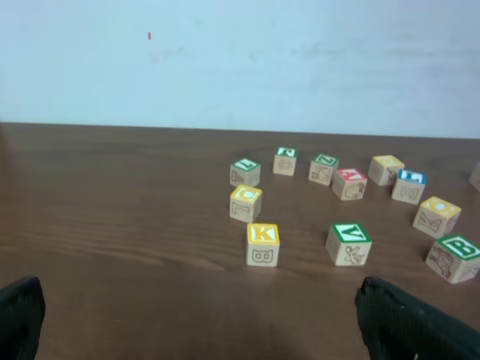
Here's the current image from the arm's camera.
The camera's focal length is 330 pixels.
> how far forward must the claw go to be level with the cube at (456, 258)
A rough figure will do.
Around 158 mm forward.
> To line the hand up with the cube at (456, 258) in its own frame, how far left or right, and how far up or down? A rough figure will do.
Move 232 mm right and 117 mm down.
